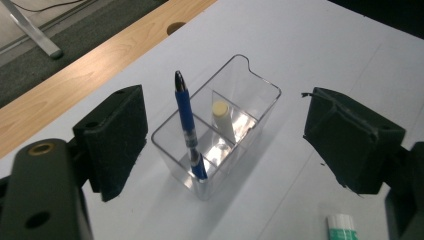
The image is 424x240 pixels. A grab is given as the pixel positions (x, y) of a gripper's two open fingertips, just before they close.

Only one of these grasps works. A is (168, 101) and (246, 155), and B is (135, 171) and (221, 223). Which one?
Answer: A

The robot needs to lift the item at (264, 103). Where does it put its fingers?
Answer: [[166, 106], [254, 143]]

